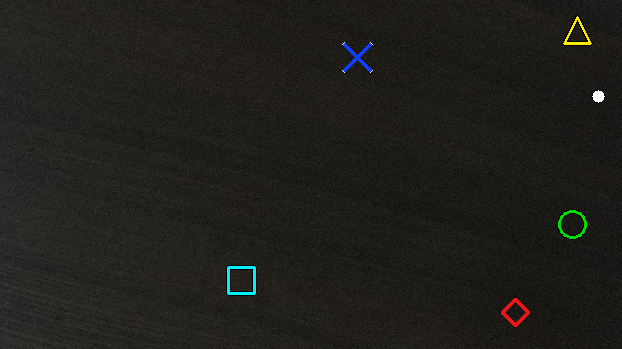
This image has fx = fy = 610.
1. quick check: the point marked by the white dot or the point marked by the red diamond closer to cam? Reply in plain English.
Of the point marked by the white dot and the point marked by the red diamond, the one in front from the camera's view is the point marked by the red diamond.
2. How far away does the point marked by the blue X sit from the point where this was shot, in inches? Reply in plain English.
From the viewpoint of this photo, the point marked by the blue X is 19.1 inches away.
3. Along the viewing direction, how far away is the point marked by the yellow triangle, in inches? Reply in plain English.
In this image, the depth of the point marked by the yellow triangle is roughly 22.8 inches.
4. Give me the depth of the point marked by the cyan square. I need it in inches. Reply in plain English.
The camera sees the point marked by the cyan square at a depth of 14.8 inches.
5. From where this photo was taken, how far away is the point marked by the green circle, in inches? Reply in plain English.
The point marked by the green circle appears at a camera distance of 19.0 inches.
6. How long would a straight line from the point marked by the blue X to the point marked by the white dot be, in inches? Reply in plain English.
The Euclidean distance from the point marked by the blue X to the point marked by the white dot measures 8.4 inches.
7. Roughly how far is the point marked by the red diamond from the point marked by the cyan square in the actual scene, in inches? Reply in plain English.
Measured point to point, the point marked by the red diamond and the point marked by the cyan square are 7.4 inches apart.
